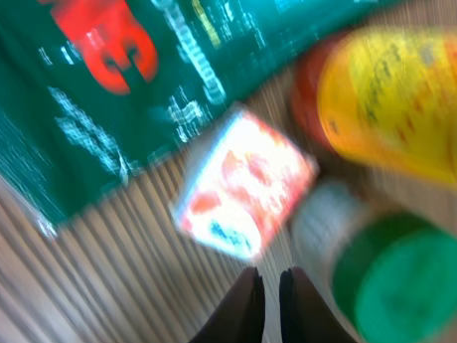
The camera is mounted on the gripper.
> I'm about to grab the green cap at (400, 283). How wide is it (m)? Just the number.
0.061
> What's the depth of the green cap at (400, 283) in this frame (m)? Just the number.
0.148
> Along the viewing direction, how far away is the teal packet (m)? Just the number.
0.144
